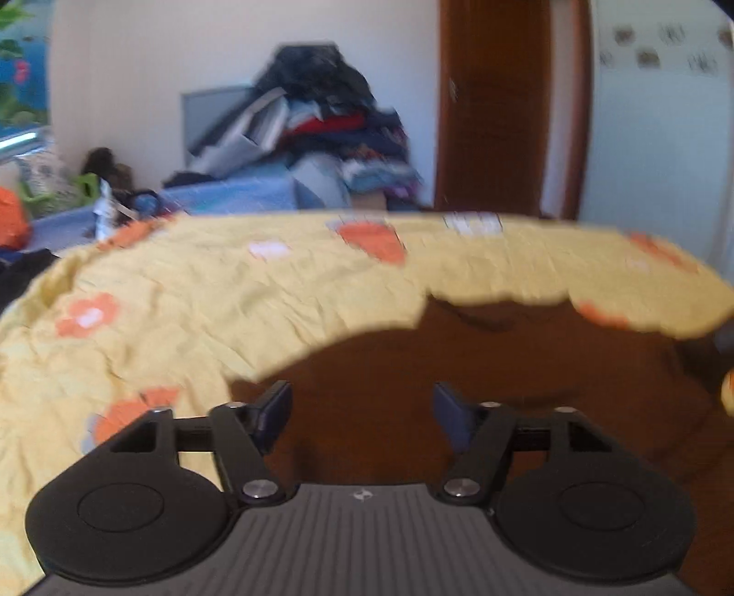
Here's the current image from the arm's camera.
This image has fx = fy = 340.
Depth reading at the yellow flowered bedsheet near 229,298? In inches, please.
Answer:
13.2 inches.
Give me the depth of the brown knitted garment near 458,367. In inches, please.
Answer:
9.9 inches.
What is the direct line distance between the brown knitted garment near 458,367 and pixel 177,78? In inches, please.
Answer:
103.1 inches.
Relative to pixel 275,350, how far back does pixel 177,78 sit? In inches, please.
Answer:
58.7 inches.
